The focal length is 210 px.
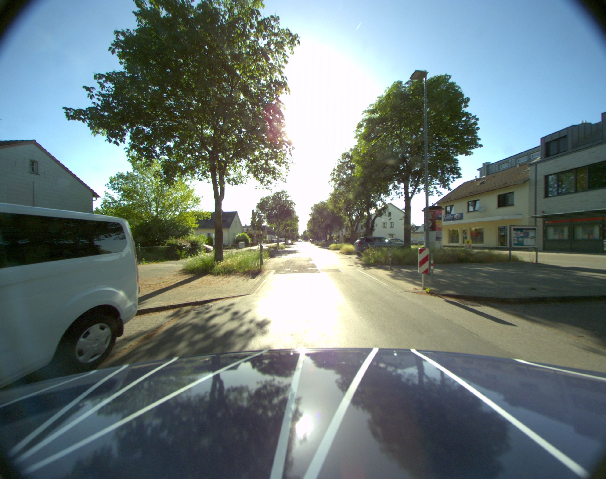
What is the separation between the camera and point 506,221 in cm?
2040

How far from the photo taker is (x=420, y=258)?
621 cm

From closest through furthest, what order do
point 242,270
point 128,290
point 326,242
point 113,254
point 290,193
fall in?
point 113,254, point 128,290, point 242,270, point 290,193, point 326,242

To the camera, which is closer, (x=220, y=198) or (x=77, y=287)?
(x=77, y=287)

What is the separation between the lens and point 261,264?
10658 mm

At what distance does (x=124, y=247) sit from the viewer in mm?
3281

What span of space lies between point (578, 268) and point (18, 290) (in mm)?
17492

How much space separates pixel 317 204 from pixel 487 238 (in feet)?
111

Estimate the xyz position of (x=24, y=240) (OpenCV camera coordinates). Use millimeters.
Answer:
(-2665, -12, 2030)

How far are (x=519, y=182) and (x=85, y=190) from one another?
38.7 meters

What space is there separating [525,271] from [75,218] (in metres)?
30.4

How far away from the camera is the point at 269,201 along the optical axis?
38.4m

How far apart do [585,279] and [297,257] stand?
1567 cm

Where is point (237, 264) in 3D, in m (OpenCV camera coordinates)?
(-3.35, 1.12, 10.69)

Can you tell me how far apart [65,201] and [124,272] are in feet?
71.5

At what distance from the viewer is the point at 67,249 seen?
2503 millimetres

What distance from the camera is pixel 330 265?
45.0 ft

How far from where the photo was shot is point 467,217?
81.7 ft

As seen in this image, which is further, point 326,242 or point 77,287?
point 326,242

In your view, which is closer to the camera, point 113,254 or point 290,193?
point 113,254

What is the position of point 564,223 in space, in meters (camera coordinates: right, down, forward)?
(19.70, -1.41, 16.13)

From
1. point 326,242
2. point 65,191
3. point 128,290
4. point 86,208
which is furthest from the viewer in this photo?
point 326,242

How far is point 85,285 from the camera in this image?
8.65 feet
